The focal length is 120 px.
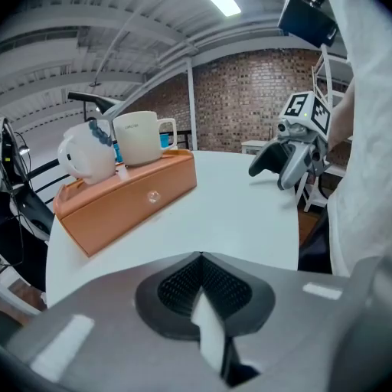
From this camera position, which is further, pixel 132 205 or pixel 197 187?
pixel 197 187

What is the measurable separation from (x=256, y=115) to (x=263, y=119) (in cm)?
13.2

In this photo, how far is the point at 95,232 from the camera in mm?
119

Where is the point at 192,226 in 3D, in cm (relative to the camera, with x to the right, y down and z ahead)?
(-0.5, 4.4, 15.9)

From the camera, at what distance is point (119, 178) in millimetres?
152

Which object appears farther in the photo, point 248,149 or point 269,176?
point 248,149

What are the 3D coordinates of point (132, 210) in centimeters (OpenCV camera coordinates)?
(-9.4, 2.2, 15.7)

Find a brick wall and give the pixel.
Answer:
(253, 93)

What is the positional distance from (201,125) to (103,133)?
8.434 feet

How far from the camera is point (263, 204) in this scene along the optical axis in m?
0.189

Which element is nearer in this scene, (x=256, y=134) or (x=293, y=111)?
(x=293, y=111)

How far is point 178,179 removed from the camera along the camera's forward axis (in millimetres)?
221

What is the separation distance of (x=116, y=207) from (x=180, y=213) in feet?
0.314

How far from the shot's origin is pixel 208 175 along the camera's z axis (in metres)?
0.336

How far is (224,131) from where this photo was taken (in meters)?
2.043

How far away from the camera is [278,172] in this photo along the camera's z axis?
237mm

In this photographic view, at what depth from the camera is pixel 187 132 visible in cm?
236.2

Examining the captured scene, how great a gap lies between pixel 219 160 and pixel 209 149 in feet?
6.962
